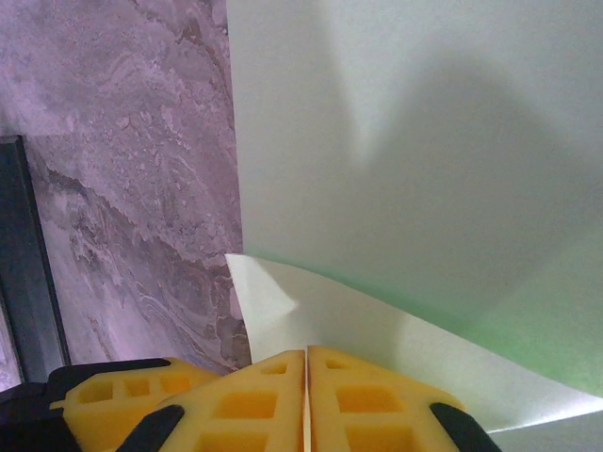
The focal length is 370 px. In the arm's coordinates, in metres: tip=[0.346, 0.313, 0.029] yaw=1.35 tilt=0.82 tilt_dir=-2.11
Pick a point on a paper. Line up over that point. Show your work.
Paper: pixel (294, 308)
Where the gripper would land: (329, 352)
Error right in the picture ~ -0.013 m
Error up in the picture ~ 0.009 m
Picture right, in the arm's axes = (cos(yaw), sin(yaw)) = (cos(1.35), sin(1.35)) = (0.219, 0.976)
Picture up, in the arm's axes = (-sin(yaw), cos(yaw)) = (-0.976, 0.219)
Move = error right * picture right + error up * picture up = -0.013 * (0.219, 0.976) + 0.009 * (-0.976, 0.219) = (-0.012, -0.011) m
New position = tip + move = (0.346, 0.313) + (-0.012, -0.011) = (0.334, 0.302) m
Distance to move = sqrt((-0.012)**2 + (-0.011)**2) = 0.016 m
Lined up already (within 0.02 m)? 0.016 < 0.02, so yes
